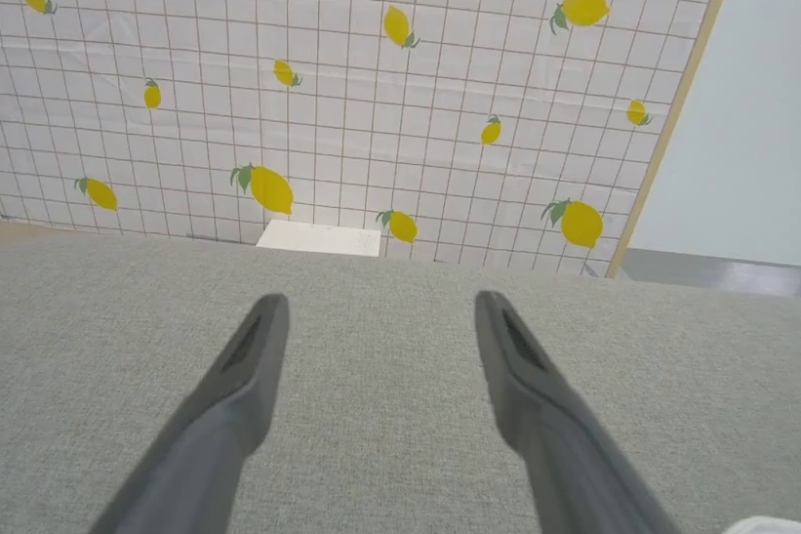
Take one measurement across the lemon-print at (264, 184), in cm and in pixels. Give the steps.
Real size: about 12.0 cm
Endpoints: (240, 166), (291, 206)
Size in the image = sqrt((291 - 240)^2 + (206 - 166)^2) = 65 px
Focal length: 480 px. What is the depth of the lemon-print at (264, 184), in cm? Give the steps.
Depth = focal length * real size / size in the image = 480 * 12.0 / 65 = 88.6 cm
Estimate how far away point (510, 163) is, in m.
0.855
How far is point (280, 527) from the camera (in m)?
0.198
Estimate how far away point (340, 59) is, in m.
0.784
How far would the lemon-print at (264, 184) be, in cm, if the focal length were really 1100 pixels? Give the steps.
Depth = focal length * real size / size in the image = 1100 * 12.0 / 65 = 203.1 cm
